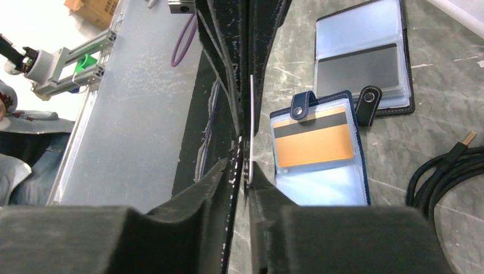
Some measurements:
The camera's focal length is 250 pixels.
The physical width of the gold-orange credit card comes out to 5.4 cm.
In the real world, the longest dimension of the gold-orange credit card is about 8.5 cm.
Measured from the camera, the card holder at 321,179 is 26.3 cm away.
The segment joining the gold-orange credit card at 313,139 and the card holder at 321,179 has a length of 4.4 cm.
